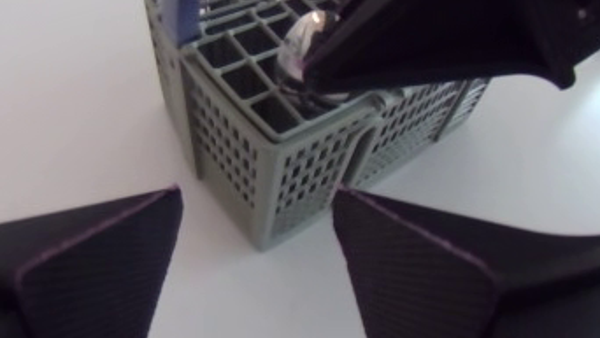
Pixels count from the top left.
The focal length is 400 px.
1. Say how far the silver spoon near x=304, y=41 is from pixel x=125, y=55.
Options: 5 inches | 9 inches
9 inches
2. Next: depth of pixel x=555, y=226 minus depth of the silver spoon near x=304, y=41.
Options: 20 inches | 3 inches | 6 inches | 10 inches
6 inches
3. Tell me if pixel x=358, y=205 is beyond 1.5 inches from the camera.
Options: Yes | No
Yes
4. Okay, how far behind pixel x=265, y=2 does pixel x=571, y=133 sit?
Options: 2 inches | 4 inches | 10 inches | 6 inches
6 inches
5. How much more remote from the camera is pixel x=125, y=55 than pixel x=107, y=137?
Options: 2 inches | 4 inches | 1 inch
2 inches
